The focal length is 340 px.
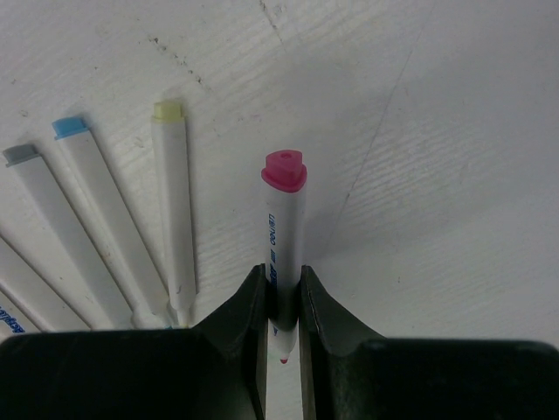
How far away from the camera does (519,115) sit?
0.135m

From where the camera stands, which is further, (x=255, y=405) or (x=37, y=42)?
(x=37, y=42)

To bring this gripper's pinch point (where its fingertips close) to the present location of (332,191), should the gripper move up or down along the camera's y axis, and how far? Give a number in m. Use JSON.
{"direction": "up", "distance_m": 0.028}

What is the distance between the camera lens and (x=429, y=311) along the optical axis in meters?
0.172

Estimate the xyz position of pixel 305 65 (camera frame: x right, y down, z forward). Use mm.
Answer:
(7, -58, 131)

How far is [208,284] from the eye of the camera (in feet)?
0.559

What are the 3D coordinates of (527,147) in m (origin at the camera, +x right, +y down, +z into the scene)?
(0.099, -0.028, 0.140)

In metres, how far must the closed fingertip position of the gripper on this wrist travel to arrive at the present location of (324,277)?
0.029

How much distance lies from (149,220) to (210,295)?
0.048m

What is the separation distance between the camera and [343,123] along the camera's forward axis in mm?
139

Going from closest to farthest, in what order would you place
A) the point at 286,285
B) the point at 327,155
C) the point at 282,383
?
1. the point at 286,285
2. the point at 327,155
3. the point at 282,383

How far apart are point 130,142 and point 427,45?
0.124 m

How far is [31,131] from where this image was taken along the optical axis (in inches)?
5.70

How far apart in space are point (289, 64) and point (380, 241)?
0.086 metres

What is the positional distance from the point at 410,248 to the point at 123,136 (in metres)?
0.136

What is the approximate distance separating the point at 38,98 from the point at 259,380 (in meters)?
0.141

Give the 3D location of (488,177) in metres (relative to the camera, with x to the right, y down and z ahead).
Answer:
(0.086, -0.016, 0.145)

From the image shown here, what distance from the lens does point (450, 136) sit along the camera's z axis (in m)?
0.140

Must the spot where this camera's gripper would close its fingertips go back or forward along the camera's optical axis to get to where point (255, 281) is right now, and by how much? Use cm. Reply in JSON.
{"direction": "back", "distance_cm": 3.2}

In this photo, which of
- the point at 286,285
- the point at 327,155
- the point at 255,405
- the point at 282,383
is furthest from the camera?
the point at 282,383

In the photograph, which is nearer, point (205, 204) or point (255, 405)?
point (255, 405)

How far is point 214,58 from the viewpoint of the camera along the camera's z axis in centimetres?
13.2

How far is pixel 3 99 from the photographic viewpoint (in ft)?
0.461

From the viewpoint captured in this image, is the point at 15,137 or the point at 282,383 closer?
the point at 15,137

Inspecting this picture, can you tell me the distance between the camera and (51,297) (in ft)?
0.564

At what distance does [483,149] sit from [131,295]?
17.7 centimetres

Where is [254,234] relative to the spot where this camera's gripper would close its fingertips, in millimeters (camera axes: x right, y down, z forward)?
(-13, -9, 9)
